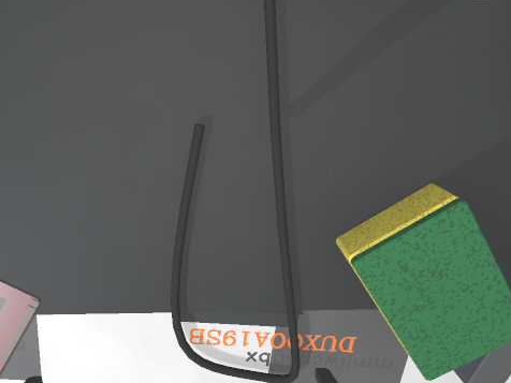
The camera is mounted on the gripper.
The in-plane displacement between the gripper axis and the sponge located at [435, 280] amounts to 14cm right and 1cm up.
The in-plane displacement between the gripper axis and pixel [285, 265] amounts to 6cm right and 0cm up.
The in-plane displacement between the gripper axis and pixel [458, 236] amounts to 14cm right and 3cm up.
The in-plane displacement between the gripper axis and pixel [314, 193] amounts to 8cm right and 5cm up.
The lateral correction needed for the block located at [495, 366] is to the right.
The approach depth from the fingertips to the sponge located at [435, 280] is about 6cm.
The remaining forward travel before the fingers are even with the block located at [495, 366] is 8cm.
